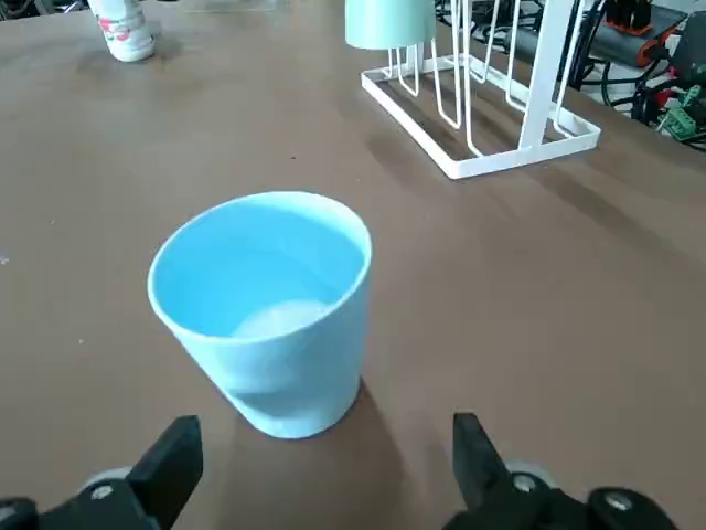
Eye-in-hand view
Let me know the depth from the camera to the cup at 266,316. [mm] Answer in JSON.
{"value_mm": 200}
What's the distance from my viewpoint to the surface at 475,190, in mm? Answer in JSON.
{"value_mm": 313}
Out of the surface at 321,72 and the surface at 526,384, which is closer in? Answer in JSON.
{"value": "surface at 526,384"}
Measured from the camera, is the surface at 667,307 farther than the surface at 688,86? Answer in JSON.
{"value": false}
